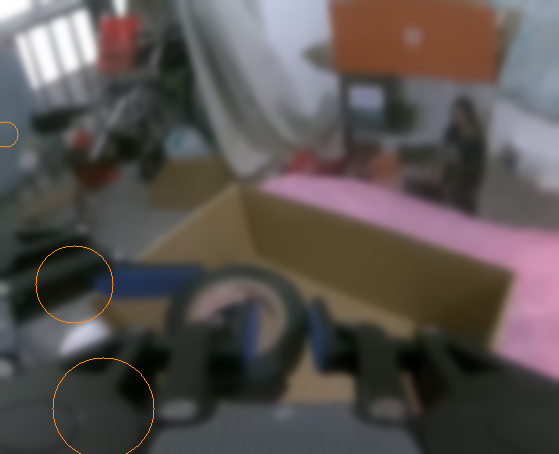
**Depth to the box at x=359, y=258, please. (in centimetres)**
34.7 centimetres.

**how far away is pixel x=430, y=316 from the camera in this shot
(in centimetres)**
32.4 centimetres.

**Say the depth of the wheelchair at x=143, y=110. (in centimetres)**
147.9 centimetres.

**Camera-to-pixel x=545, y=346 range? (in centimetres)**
28.0 centimetres.

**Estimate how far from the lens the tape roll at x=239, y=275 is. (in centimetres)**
16.3 centimetres.

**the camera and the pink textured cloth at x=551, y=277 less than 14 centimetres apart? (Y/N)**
N.

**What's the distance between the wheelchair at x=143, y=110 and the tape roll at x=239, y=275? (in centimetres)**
154.7 centimetres.

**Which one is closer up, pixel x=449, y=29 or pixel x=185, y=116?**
Pixel x=449, y=29.

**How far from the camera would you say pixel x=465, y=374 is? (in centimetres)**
6.4 centimetres.

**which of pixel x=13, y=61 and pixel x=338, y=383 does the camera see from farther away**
Pixel x=13, y=61.

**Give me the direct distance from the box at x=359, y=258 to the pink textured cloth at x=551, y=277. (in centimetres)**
25.2 centimetres.

